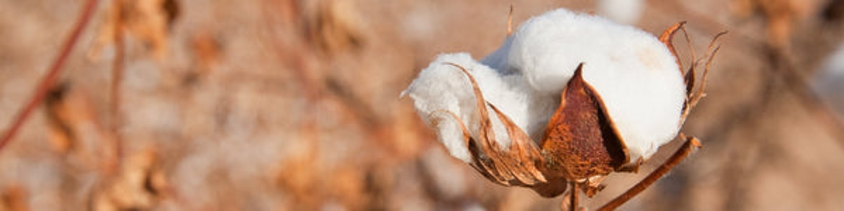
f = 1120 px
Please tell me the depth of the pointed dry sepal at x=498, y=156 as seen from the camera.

28.1 centimetres

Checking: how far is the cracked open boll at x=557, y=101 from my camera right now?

28.1 centimetres

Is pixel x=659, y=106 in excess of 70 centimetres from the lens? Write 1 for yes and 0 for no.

0

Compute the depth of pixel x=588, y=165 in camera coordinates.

28.0 centimetres

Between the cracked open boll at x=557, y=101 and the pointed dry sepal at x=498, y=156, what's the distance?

2.0 centimetres

